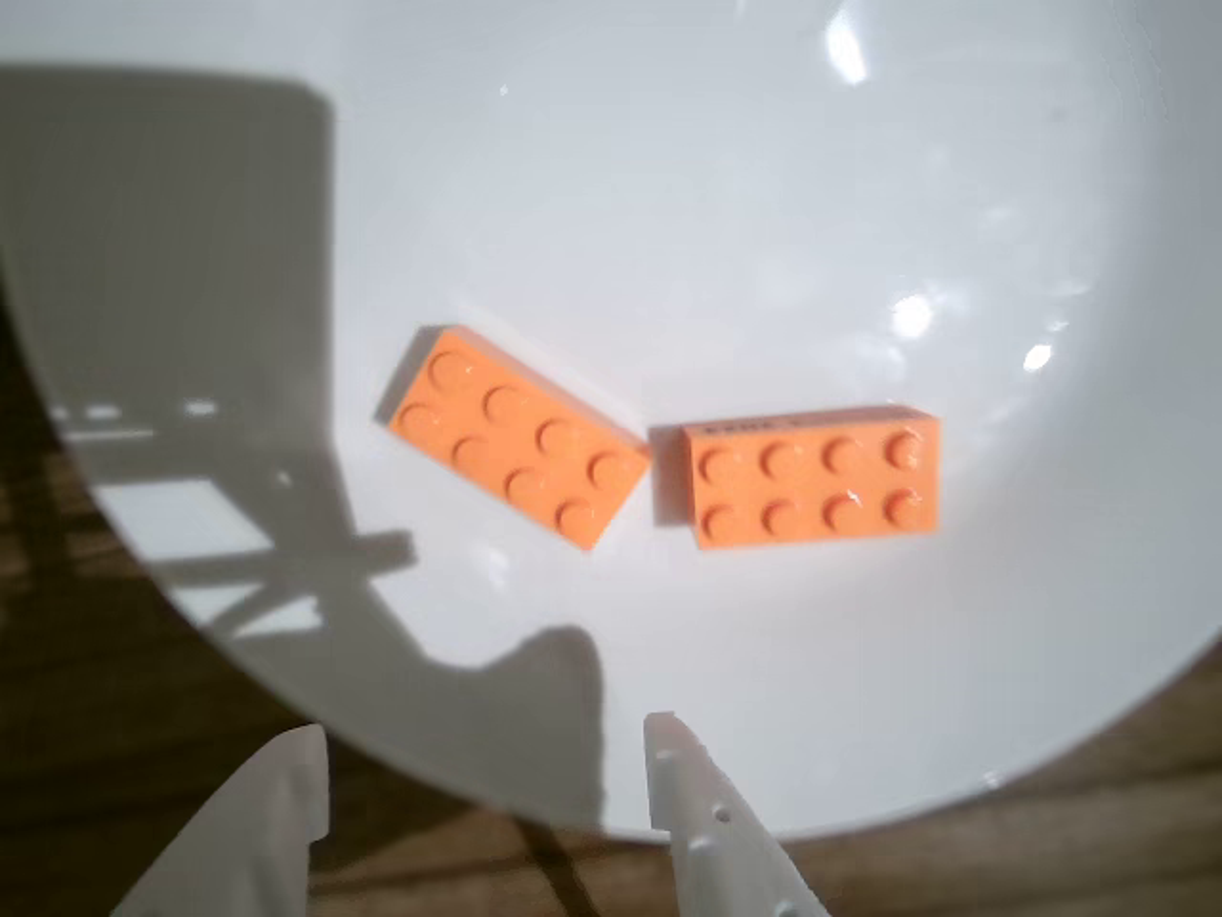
Q1. In this wrist-camera shot, is the orange lego block at pixel (478, 411) to the right or the left of the white plate at pixel (728, 209)?
A1. left

Q2. For reaching the white plate at pixel (728, 209), does the orange lego block at pixel (478, 411) go up or down in the picture?
A2. up

Q3. Is the orange lego block at pixel (478, 411) less than 3 cm wide from edge to edge? Yes or no?
A3. yes

